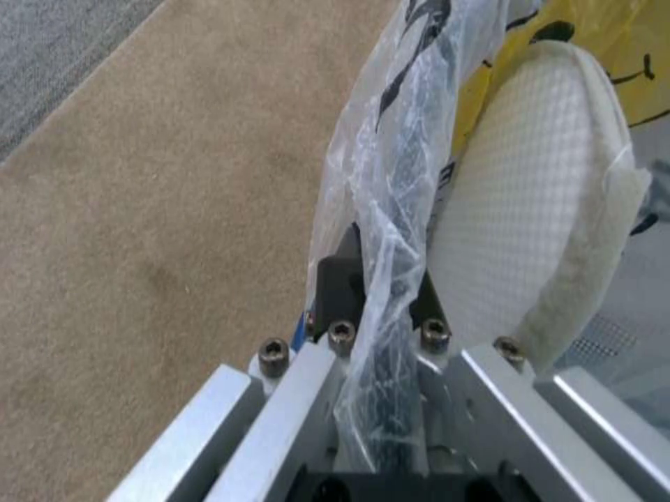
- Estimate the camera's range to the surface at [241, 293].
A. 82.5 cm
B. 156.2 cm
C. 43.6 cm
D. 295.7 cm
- C.
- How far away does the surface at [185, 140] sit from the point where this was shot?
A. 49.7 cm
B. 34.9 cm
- A.
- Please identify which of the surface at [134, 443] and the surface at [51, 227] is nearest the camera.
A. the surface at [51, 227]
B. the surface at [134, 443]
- B.
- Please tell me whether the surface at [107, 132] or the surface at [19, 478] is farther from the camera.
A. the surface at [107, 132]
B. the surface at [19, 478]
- A.
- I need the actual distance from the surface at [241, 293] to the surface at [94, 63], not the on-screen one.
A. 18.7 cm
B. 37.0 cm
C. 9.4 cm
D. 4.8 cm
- B.
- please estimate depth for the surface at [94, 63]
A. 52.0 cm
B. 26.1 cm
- A.
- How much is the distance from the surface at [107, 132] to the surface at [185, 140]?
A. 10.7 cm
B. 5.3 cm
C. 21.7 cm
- A.
